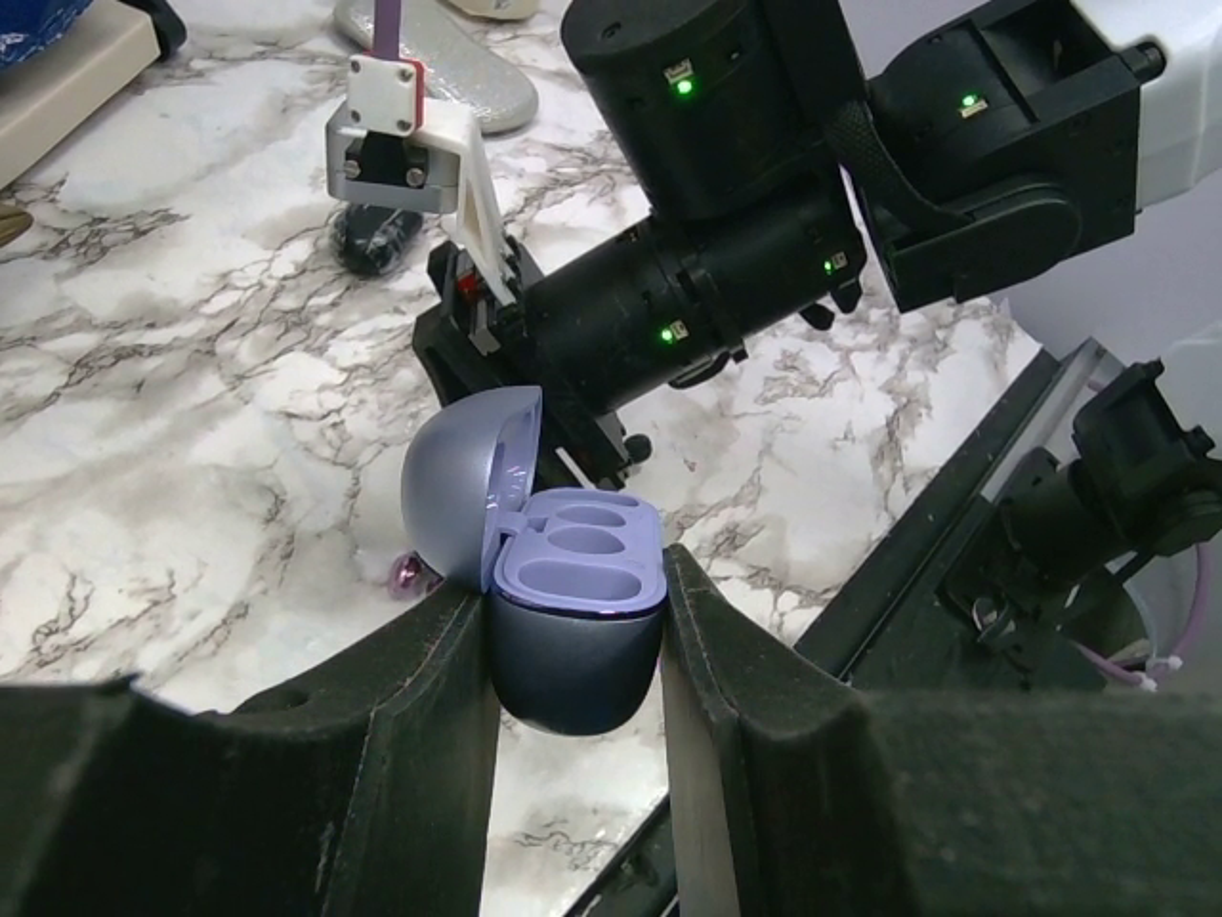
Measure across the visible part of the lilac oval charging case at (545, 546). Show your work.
Actual size ≈ 5.4 cm
Opposite edges: (463, 400), (637, 710)
Apparent size = √((637 − 463)² + (710 − 400)²) = 355 px
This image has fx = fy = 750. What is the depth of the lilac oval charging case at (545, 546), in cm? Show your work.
Depth = focal length × actual size / apparent size = 750 × 5.4 / 355 = 11.4 cm
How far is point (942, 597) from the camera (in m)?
0.445
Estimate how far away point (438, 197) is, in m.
0.234
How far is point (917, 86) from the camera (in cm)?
23.2
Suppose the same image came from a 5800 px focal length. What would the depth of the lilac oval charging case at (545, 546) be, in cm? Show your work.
Depth = focal length × actual size / apparent size = 5800 × 5.4 / 355 = 88.2 cm
